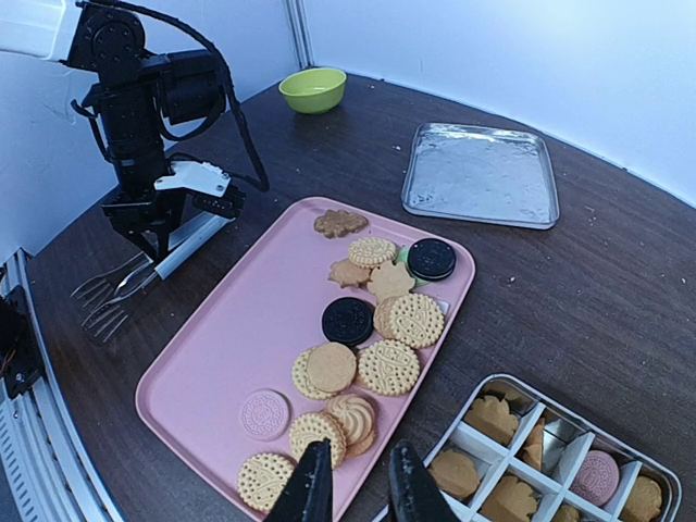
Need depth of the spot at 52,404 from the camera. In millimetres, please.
From the lens, the spot at 52,404 is about 294 mm away.
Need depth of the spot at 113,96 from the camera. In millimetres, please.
From the lens, the spot at 113,96 is about 258 mm away.
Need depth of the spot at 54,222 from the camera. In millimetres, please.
From the lens, the spot at 54,222 is about 514 mm away.
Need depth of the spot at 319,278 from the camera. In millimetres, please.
From the lens, the spot at 319,278 is about 363 mm away.
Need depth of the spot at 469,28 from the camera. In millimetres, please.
From the lens, the spot at 469,28 is about 488 mm away.
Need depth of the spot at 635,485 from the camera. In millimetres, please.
From the lens, the spot at 635,485 is about 171 mm away.
